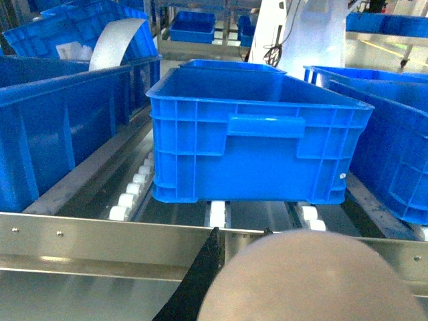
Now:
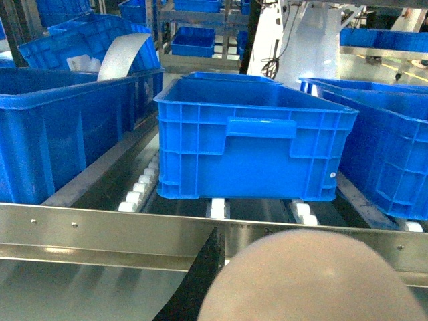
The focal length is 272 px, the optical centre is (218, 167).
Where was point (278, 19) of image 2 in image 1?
[282, 2]
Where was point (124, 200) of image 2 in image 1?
[116, 203]
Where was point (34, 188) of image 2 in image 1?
[15, 193]
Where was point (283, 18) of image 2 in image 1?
[287, 2]
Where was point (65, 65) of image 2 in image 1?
[54, 53]
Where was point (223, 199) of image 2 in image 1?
[223, 202]
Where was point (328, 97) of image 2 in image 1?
[335, 89]
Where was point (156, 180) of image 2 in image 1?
[151, 181]
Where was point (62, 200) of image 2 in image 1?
[46, 207]
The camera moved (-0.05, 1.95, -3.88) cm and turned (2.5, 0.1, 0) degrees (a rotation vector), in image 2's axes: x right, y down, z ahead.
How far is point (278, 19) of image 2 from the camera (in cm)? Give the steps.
Match in image 1: (282, 2)
Lens distortion: small
With the camera's turn undone = (282, 2) rotated by (-2.5, -0.1, 0) degrees = (280, 18)
Disparity in x = 280 - 278 = 2 px, too small to triangulate
Depth ≈ 130.6 cm
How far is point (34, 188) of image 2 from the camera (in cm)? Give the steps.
Match in image 1: (15, 193)
Lens distortion: small
With the camera's turn undone = (15, 193) rotated by (-2.5, -0.1, 0) degrees = (13, 205)
Disparity in x = 13 - 34 = -21 px
Pixels from centre = 13 - 218 = -205 px
Depth = (focal length × move right - pixels from centre × move ahead) / disparity = (272 × (-0.05) - (-205) × (-3.88)) / (-21) = (-13.6 - 795.4) / (-21) = -809 / (-21) = 38.5 cm
